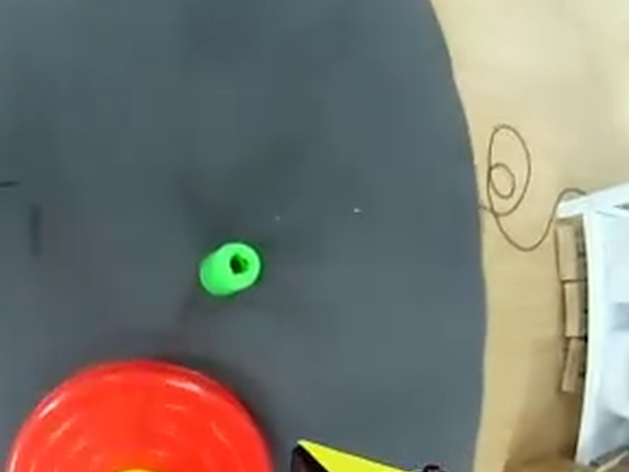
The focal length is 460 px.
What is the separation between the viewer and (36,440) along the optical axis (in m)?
0.21

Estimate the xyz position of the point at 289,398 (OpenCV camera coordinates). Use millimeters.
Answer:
(-13, 103, 286)

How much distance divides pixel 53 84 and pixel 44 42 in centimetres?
3.7

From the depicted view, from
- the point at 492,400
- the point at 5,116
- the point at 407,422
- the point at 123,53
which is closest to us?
the point at 5,116

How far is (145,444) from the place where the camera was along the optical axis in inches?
9.09

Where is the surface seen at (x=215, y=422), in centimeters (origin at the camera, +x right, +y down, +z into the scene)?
(-5.3, 10.8, 24.8)

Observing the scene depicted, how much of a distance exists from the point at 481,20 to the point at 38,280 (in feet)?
5.50

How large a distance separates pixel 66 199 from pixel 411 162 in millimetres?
245

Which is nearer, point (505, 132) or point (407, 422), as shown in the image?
point (407, 422)

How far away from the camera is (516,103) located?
1.44 meters

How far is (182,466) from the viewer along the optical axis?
0.24 m

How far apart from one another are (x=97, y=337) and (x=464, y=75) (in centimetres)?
142.3

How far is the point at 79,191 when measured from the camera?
10.24 inches

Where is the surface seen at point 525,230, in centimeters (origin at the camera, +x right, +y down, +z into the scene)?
(68.4, -3.6, 136.5)

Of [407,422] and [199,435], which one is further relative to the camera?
[407,422]

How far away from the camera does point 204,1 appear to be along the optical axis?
0.31 meters

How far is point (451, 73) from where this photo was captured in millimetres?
375

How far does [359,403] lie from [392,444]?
0.04m

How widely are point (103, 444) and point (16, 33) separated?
0.952 ft

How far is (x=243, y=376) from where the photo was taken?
278 millimetres

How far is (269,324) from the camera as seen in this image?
288mm

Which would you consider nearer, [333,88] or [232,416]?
[232,416]

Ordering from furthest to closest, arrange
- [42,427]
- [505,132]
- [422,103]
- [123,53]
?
[505,132], [422,103], [123,53], [42,427]
